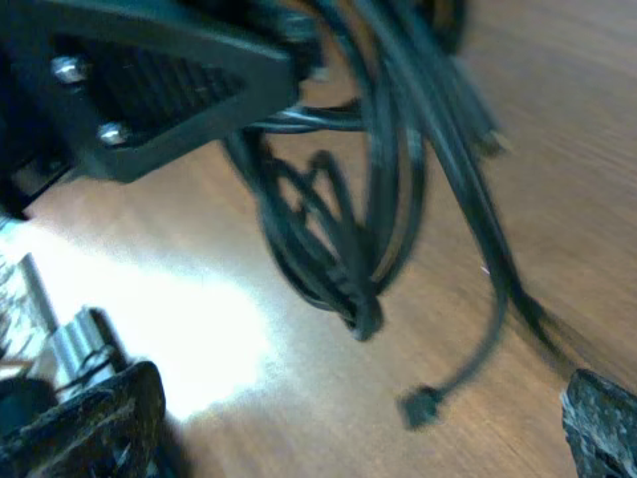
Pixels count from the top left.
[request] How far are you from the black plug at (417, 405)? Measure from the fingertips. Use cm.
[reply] ~30.4 cm
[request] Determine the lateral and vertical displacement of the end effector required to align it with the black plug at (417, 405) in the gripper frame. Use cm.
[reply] 4.2 cm right, then 21.8 cm down
